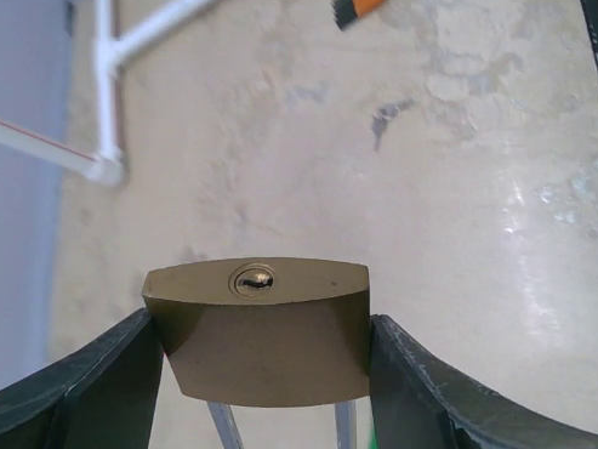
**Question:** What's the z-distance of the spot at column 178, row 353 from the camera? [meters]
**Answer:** 0.131

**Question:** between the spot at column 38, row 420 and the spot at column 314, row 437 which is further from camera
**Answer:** spot at column 314, row 437

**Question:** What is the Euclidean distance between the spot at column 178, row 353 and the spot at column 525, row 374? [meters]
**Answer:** 0.332

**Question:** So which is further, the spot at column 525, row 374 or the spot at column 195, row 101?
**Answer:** spot at column 195, row 101

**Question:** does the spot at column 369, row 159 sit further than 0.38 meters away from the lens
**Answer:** Yes

